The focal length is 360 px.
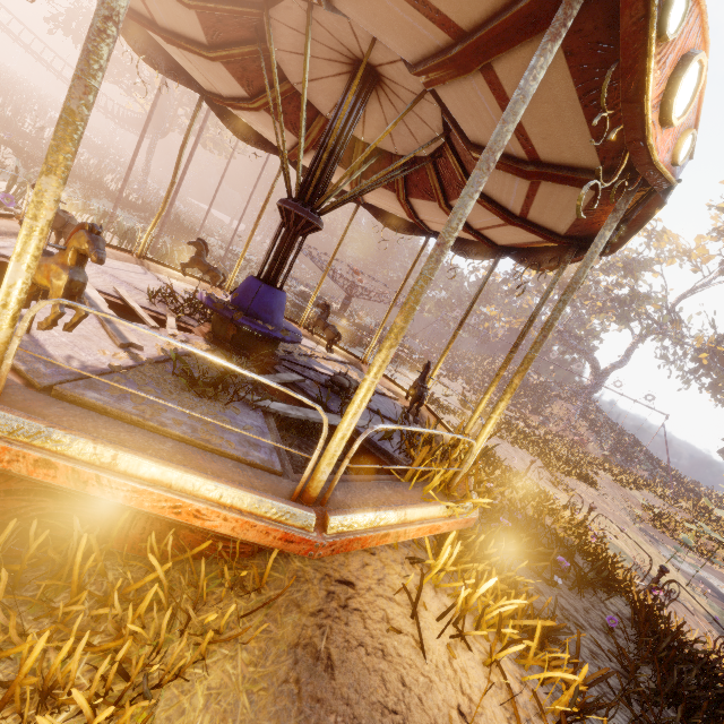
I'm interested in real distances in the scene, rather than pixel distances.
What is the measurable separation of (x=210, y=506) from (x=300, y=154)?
14.2ft

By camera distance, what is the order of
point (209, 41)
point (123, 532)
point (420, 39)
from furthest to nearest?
point (209, 41)
point (420, 39)
point (123, 532)

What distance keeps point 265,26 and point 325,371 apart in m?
4.86

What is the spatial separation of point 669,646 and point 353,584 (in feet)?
18.1

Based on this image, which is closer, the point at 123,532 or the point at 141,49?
the point at 123,532

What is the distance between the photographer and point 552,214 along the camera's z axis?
4.52 m

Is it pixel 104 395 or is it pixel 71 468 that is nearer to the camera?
pixel 71 468

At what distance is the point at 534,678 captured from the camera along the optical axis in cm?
254

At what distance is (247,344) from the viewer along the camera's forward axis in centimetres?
513

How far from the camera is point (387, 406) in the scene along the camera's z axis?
6387 mm

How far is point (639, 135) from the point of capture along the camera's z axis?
2420 millimetres

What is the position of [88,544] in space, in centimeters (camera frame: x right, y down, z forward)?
(-172, 115, 229)

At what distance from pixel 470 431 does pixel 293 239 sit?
387cm

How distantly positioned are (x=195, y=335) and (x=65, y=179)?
11.1ft

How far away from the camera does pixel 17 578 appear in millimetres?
2066

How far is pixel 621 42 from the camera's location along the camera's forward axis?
2.02 meters

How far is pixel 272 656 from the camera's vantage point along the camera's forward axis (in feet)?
6.77

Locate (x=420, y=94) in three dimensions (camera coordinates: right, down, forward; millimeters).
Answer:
(654, -3002, 4062)

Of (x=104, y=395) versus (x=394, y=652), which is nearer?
(x=394, y=652)

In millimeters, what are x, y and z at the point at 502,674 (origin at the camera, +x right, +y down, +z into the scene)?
(914, 2030, 2350)

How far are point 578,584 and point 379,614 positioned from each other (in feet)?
14.4

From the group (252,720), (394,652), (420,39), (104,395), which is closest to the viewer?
(252,720)

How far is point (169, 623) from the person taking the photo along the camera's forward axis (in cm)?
203
